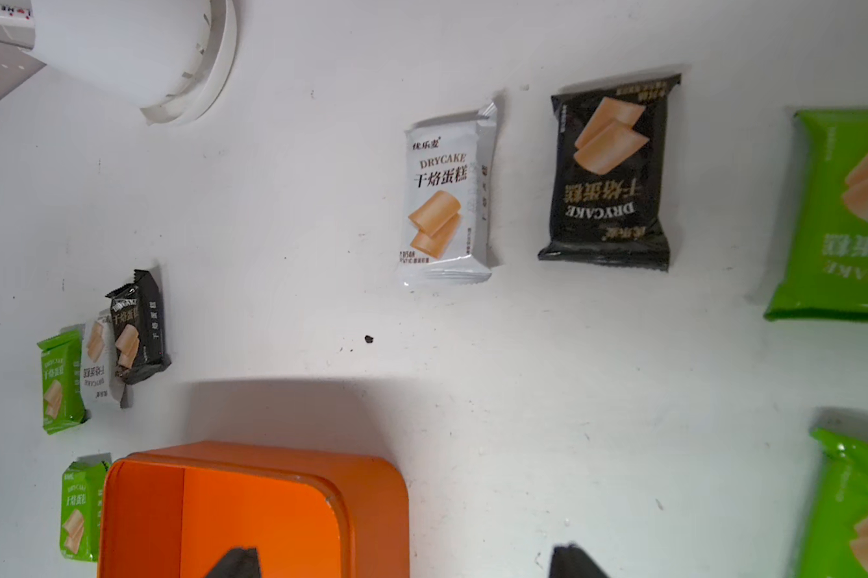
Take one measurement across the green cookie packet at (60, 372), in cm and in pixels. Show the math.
Actual size ≈ 8.0 cm
Edge pixels: (59, 335), (64, 429)
Size in the image = √((64 − 59)² + (429 − 335)²) = 94 px
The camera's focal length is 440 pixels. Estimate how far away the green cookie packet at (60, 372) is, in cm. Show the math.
Distance = focal length × actual size ÷ size in the image = 440 × 8.0 ÷ 94 = 37.4 cm
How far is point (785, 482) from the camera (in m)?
0.165
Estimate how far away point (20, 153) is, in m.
0.503
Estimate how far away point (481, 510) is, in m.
0.217
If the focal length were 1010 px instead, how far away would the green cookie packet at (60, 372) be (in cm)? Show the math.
Distance = focal length × actual size ÷ size in the image = 1010 × 8.0 ÷ 94 = 86.0 cm
